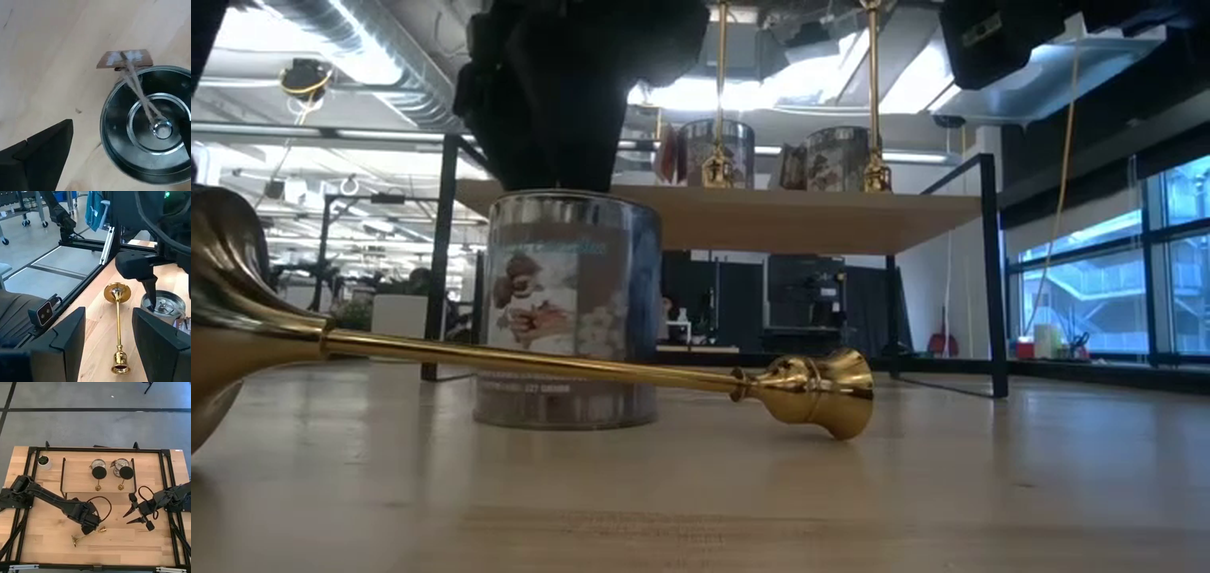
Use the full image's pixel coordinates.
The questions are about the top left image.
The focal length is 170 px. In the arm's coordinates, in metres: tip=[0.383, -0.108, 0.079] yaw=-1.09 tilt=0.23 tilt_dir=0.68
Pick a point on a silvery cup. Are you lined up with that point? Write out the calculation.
Silvery cup: pixel (162, 124)
Going straight down, the gripper lands at: (126, 121)
Offset right in the picture ≈ 0.023 m
Offset up in the picture ≈ 0.001 m
Picture right, in the arm's axes = (cos(yaw), sin(yaw)) = (cos(-1.09), sin(-1.09)) = (0.462, -0.887)
Picture up, in the arm's axes = (-sin(yaw), cos(yaw)) = (0.887, 0.462)
Move = offset right × picture right + offset up × picture up = 0.023 × (0.462, -0.887) + 0.001 × (0.887, 0.462) = (0.012, -0.020) m
Goal = tip + move = (0.383, -0.108) + (0.012, -0.020) = (0.395, -0.128) m
Distance to move = √(0.012² + (-0.020)²) = 0.023 m
Lined up (within 0.02 m)? 0.023 ≥ 0.02, so no
